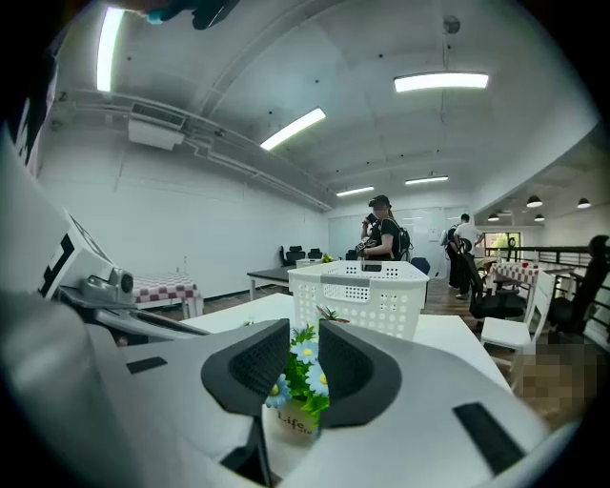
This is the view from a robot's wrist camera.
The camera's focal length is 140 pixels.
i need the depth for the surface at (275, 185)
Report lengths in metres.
3.58 metres.
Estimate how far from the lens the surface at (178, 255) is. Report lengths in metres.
2.13 metres.
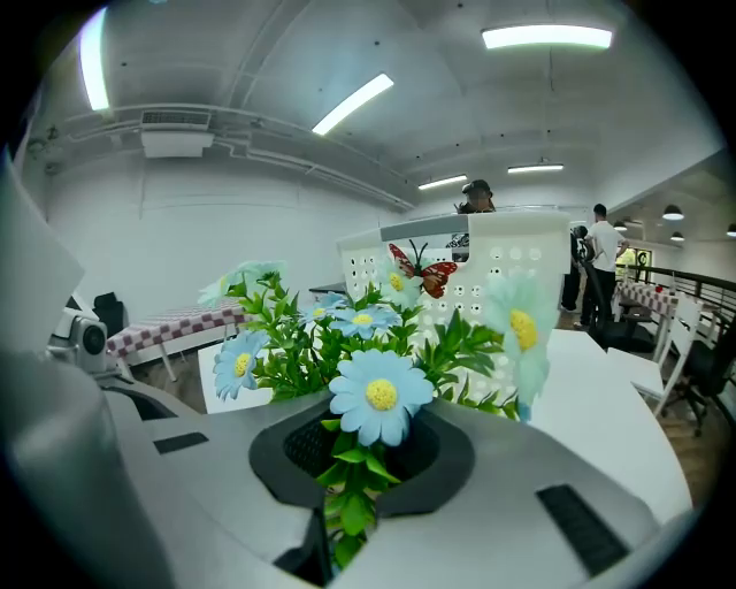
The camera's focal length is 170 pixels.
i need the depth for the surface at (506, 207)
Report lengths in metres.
3.62 metres.
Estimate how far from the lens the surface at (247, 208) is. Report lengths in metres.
2.30 metres.
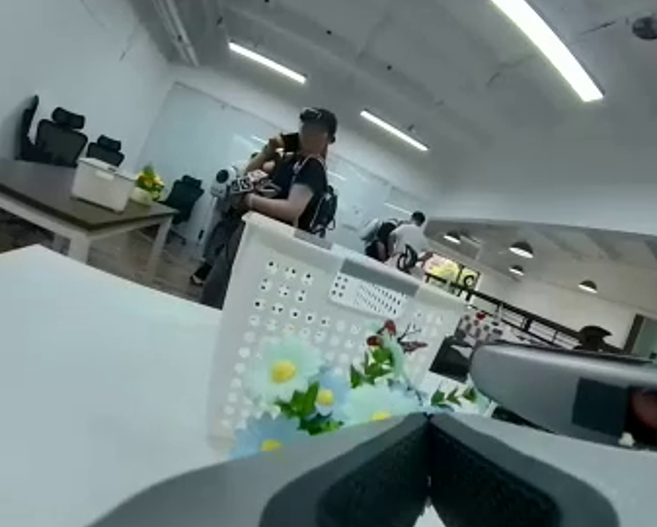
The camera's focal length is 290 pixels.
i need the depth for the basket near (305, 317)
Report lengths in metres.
0.27 metres.
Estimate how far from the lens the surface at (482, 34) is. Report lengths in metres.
2.53 metres.
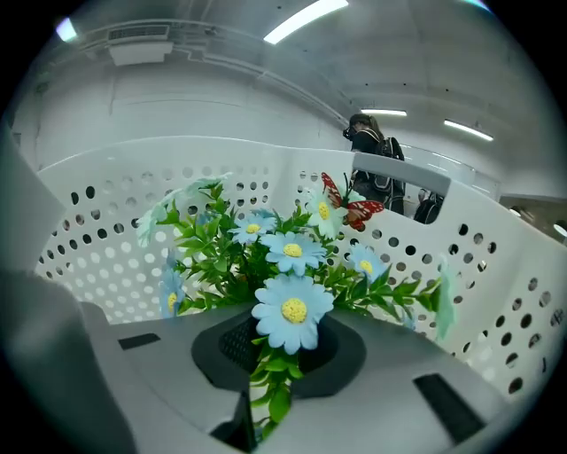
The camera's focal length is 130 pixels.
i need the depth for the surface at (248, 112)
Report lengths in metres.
2.23 metres.
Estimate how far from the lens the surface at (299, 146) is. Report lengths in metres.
3.39 metres.
